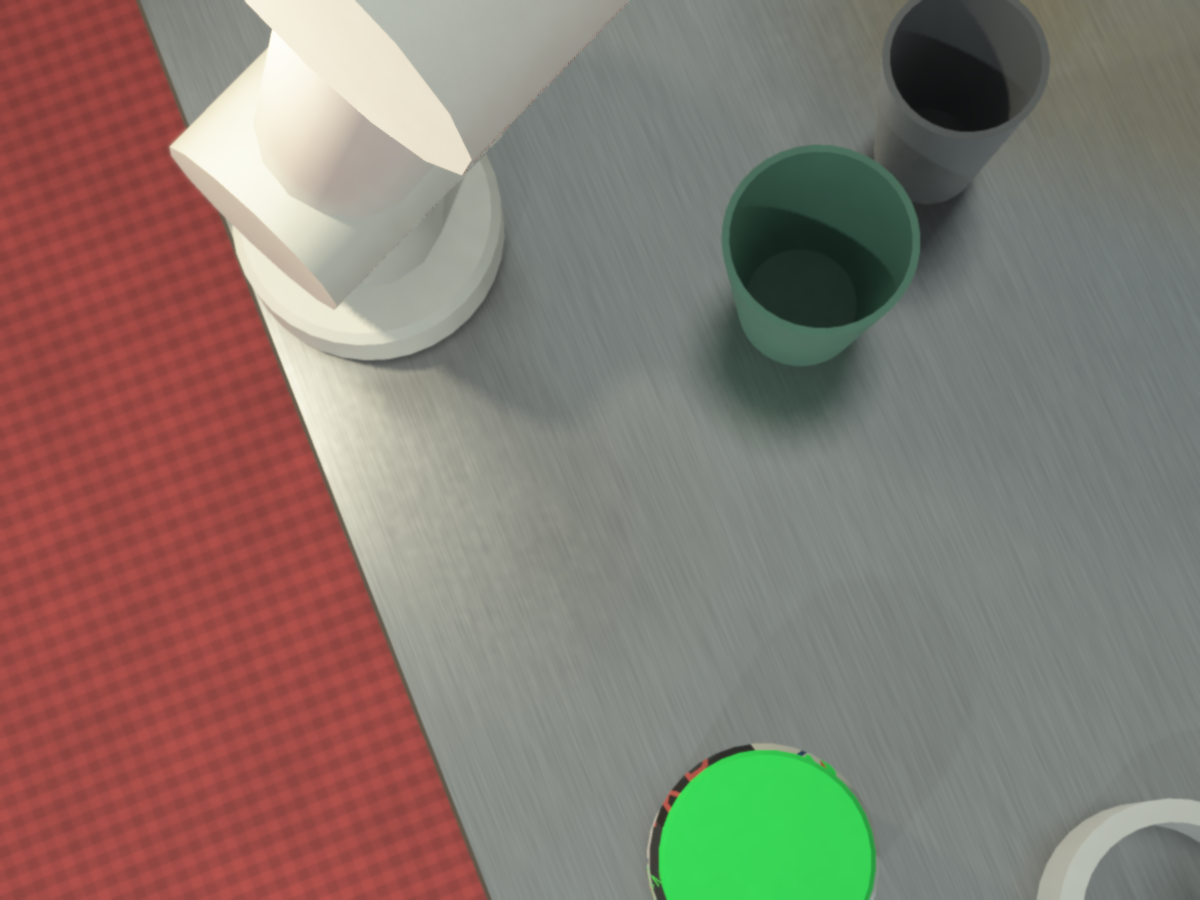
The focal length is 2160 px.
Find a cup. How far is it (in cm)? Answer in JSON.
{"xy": [955, 90], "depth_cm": 93.6}
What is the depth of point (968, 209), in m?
0.95
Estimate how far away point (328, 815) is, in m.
1.61
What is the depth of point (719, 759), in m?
0.81
